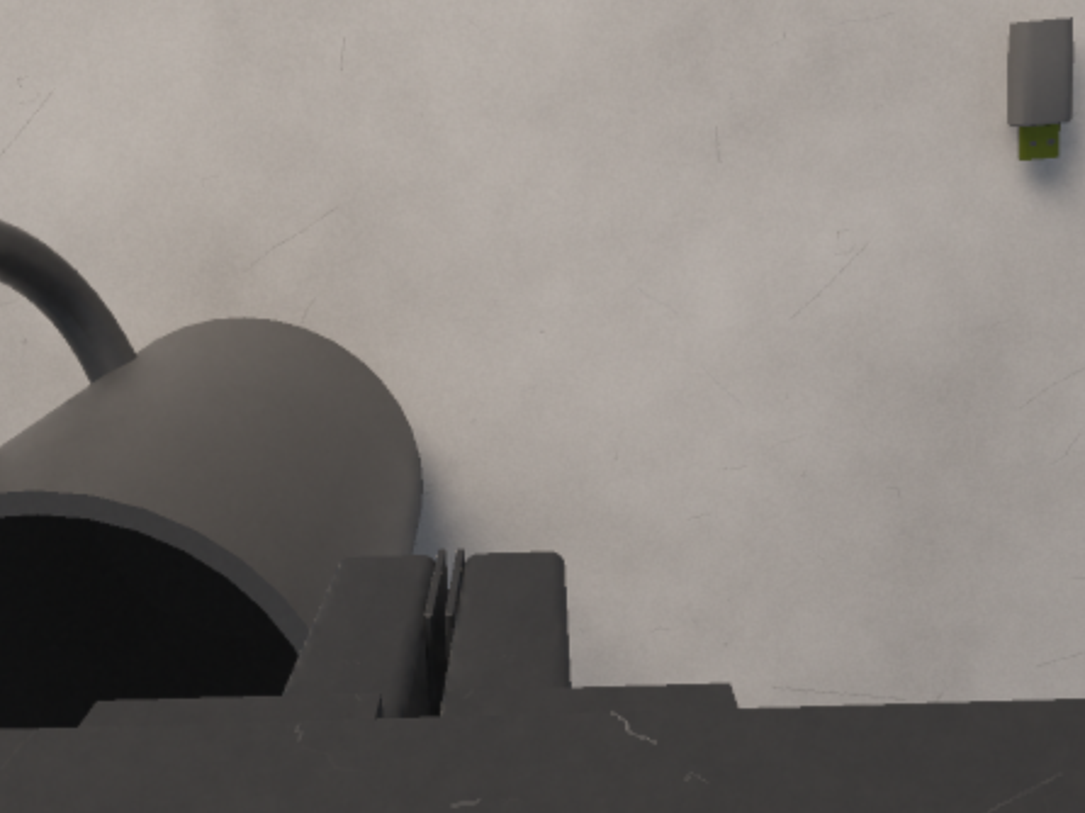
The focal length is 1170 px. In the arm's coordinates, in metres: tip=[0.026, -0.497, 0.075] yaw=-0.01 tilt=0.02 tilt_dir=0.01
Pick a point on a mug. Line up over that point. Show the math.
Mug: pixel (144, 449)
Where the gripper would land: (485, 343)
Error right in the picture ≈ -0.044 m
Error up in the picture ≈ 0.007 m, ignoring height (the point only appears below the landing spot because of the viewpoint)
Picture right, in the arm's axes = (cos(yaw), sin(yaw)) = (cos(-0.01), sin(-0.01)) = (1.000, -0.010)
Picture up, in the arm's axes = (-sin(yaw), cos(yaw)) = (0.010, 1.000)
Move = error right · picture right + error up · picture up = -0.044 · (1.000, -0.010) + 0.007 · (0.010, 1.000) = (-0.044, 0.007) m
Target = tip + move = (0.026, -0.497) + (-0.044, 0.007) = (-0.018, -0.490) m
Length of the move = √((-0.044)² + 0.007²) = 0.045 m
Lined up before the move (within 0.02 m)? 0.045 ≥ 0.02, so no
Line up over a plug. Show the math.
Plug: pixel (1039, 83)
Where the gripper would land: (485, 343)
Error right in the picture ≈ 0.112 m
Error up in the picture ≈ 0.051 m
Picture right, in the arm's axes = (cos(yaw), sin(yaw)) = (cos(-0.01), sin(-0.01)) = (1.000, -0.010)
Picture up, in the arm's axes = (-sin(yaw), cos(yaw)) = (0.010, 1.000)
Move = error right · picture right + error up · picture up = 0.112 · (1.000, -0.010) + 0.051 · (0.010, 1.000) = (0.113, 0.050) m
Target = tip + move = (0.026, -0.497) + (0.113, 0.050) = (0.139, -0.447) m
Length of the move = √(0.113² + 0.050²) = 0.124 m
Lined up before the move (within 0.02 m)? 0.124 ≥ 0.02, so no
